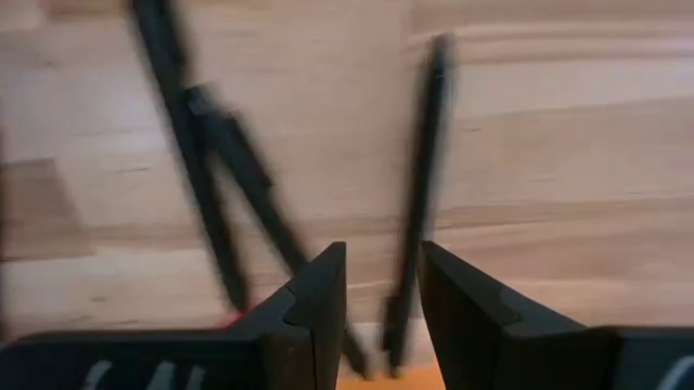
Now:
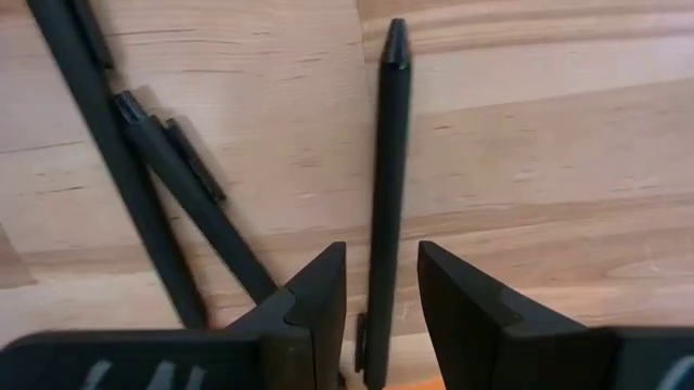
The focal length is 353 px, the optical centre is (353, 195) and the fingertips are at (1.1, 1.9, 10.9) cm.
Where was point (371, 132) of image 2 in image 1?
[409, 132]
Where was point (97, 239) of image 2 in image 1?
[155, 218]
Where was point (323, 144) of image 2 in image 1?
[368, 141]
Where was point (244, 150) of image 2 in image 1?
[296, 141]
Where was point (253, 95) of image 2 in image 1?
[308, 94]
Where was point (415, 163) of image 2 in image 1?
[449, 160]
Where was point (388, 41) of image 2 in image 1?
[432, 53]
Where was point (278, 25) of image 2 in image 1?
[335, 34]
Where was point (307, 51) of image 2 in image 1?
[357, 58]
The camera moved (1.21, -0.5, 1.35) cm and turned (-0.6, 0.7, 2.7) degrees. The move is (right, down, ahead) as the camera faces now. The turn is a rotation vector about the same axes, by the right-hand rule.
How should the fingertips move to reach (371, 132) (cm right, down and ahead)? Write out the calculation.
Same point in image 1: (409, 132)
Lens distortion: small
Corrected for the turn = (409, 132) rotated by (0.6, -0.7, -2.7) degrees = (402, 126)
Shift in x = 402 - 371 = 31 px
Pixels from centre = 402 - 353 = 49 px
Depth = (focal length · move right - pixels from centre · move ahead) / shift = (353 · 1.21 - 49 · 1.35) / 31 = (427.13 - 66.15) / 31 = 360.98 / 31 = 11.6 cm
Right of the camera = (x - centre x) · depth / focal length = (371 - 353) · 11.6 / 353 = 0.6 cm
Down from the camera = (y - centre y) · depth / focal length = (132 - 195) · 11.6 / 353 = -2.1 cm
From the fingertips = (right, down, depth) - fingertips = (0.6, -2.1, 11.6) - (1.1, 1.9, 10.9) = (-0.5, -4.0, 0.7) cm
Between the fingers? no
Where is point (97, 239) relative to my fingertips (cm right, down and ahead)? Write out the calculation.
Same point in image 1: (155, 218)
Lens distortion: small
Corrected for the turn = (155, 218) rotated by (0.6, -0.7, -2.7) degrees = (151, 224)
Shift in x = 151 - 97 = 54 px
Pixels from centre = 151 - 353 = -202 px
Depth = (focal length · move right - pixels from centre · move ahead) / shift = (353 · 1.21 - (-202) · 1.35) / 54 = (427.13 - (-272.7)) / 54 = 699.83 / 54 = 13.0 cm
Right of the camera ≈ -9.6 cm
Down from the camera ≈ 1.7 cm
From the fingertips = (right, down, depth) - fingertips = (-9.6, 1.7, 13.0) - (1.1, 1.9, 10.9) = (-10.7, -0.2, 2.1) cm
Between the fingers? no
